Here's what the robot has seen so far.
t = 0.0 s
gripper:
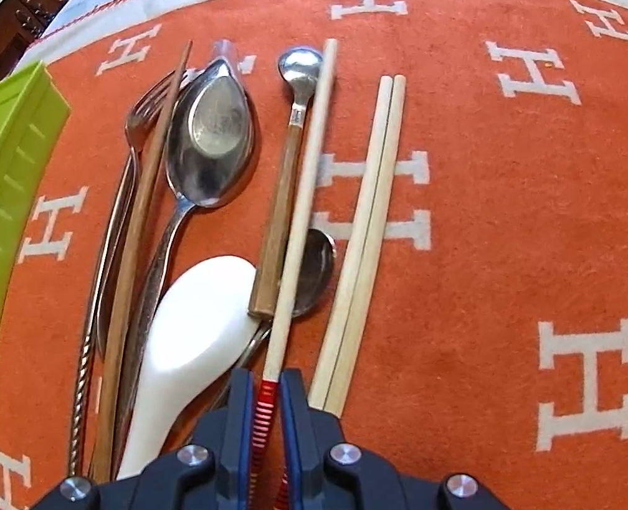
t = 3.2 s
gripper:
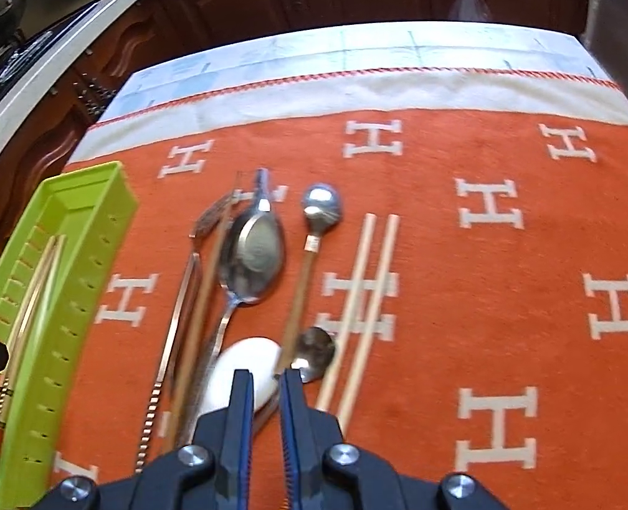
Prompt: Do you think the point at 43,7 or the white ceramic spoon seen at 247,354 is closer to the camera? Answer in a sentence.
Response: Of the two, the point at 43,7 and the white ceramic spoon seen at 247,354, the one nearest the camera is the white ceramic spoon seen at 247,354.

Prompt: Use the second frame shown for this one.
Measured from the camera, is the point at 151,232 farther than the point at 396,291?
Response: yes

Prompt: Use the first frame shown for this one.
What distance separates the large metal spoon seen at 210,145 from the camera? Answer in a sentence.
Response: The estimated depth of the large metal spoon seen at 210,145 from the camera is 6.0 inches.

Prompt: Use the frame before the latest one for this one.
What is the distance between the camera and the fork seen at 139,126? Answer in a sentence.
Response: Relative to the camera, the fork seen at 139,126 sits at a depth of 7.0 inches.

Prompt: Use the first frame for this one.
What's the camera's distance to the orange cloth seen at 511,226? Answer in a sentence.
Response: The orange cloth seen at 511,226 is at a depth of 5.2 inches.

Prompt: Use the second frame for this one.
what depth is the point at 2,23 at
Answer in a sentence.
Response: The distance from the camera to the point at 2,23 is 18.0 inches.

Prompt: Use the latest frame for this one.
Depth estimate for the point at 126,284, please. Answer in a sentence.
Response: The camera's distance to the point at 126,284 comes out to 10.8 inches.

